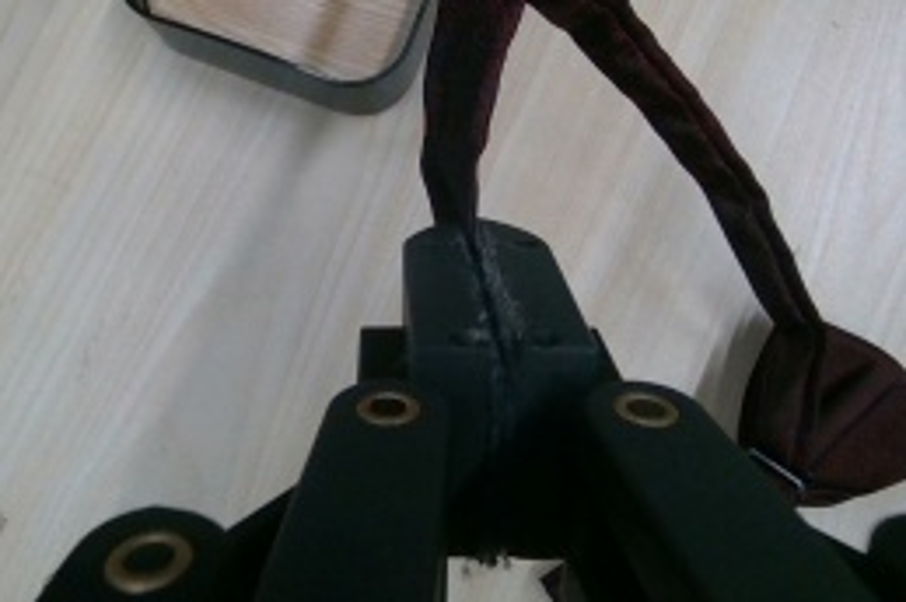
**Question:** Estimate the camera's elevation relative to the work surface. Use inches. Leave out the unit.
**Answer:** 9.6

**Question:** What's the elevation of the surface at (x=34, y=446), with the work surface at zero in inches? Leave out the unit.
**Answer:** 0.0

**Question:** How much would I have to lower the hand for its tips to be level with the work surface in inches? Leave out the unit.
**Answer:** 5.2

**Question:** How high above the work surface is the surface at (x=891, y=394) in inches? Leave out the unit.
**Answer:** 0.7

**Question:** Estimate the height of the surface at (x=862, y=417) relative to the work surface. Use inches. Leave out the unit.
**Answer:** 0.7

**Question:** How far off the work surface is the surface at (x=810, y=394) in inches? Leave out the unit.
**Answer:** 0.7

